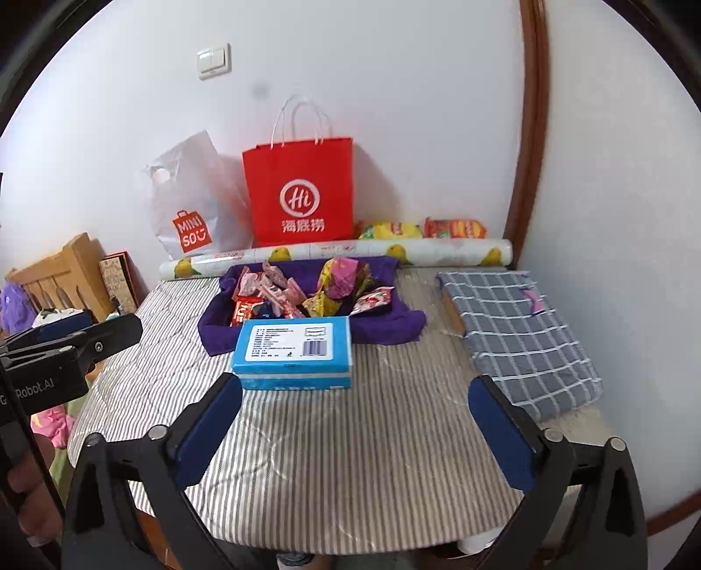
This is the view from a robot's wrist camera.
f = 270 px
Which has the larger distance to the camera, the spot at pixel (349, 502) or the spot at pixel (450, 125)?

spot at pixel (450, 125)

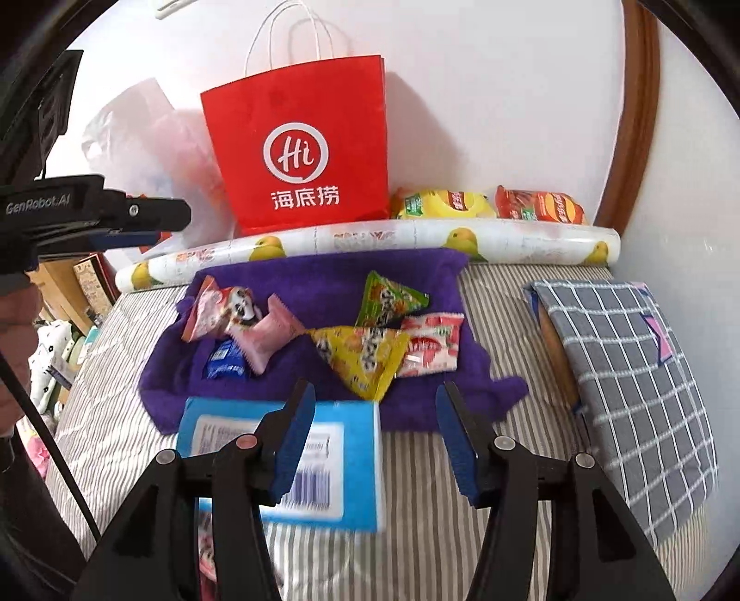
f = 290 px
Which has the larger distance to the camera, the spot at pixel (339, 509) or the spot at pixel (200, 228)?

spot at pixel (200, 228)

